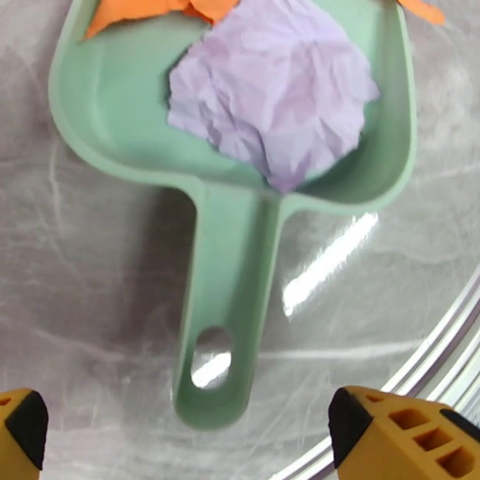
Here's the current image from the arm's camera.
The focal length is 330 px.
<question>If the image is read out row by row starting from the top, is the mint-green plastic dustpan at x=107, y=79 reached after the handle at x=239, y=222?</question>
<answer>no</answer>
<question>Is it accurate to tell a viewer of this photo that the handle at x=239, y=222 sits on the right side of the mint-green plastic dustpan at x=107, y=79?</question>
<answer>yes</answer>
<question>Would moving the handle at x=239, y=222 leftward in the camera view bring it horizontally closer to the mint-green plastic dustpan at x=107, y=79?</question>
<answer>yes</answer>
